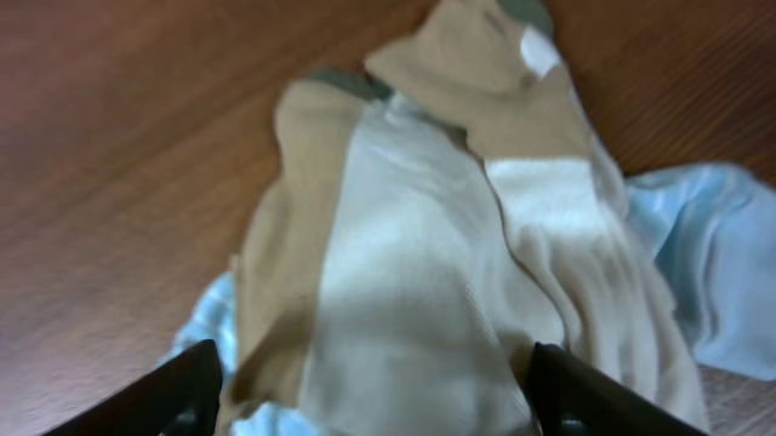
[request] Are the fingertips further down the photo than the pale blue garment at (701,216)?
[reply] yep
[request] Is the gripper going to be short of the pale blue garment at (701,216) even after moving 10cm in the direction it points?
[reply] nope
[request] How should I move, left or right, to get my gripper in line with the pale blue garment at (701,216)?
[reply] right
